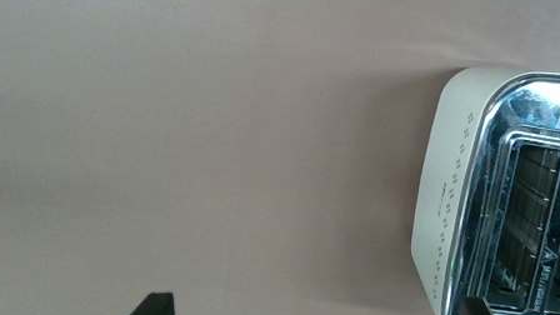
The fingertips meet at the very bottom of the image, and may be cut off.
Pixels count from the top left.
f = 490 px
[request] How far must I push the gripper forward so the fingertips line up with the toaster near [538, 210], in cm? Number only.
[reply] 22.5
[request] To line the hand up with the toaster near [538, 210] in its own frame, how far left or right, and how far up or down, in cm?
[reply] 16.3 to the right, then 3.2 down
